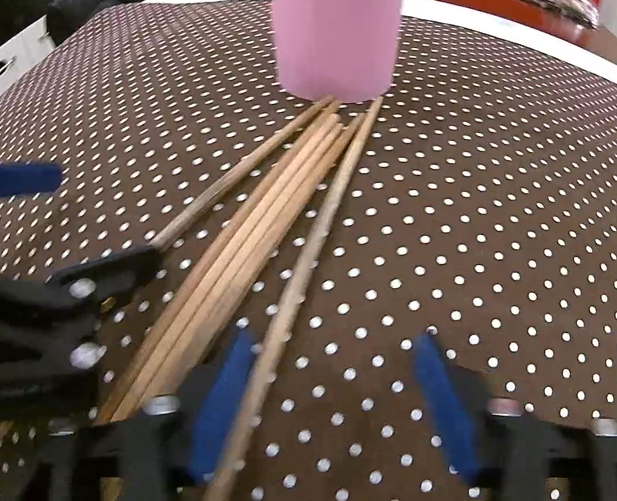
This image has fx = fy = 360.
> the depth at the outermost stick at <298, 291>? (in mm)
137mm
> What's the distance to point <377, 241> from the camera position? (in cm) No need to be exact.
15cm
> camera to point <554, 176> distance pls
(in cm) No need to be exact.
17cm
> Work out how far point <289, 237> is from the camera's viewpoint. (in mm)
155mm
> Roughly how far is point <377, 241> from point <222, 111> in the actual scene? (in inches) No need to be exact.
5in
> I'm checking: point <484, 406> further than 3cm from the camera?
yes
